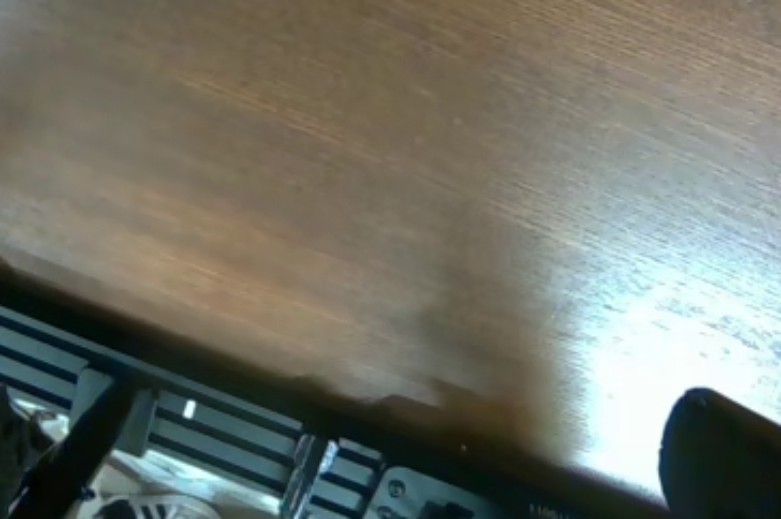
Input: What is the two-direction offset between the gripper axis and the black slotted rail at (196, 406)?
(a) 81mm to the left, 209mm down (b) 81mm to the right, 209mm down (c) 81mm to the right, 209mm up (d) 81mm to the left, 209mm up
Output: a
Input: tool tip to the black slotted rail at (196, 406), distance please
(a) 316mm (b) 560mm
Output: a
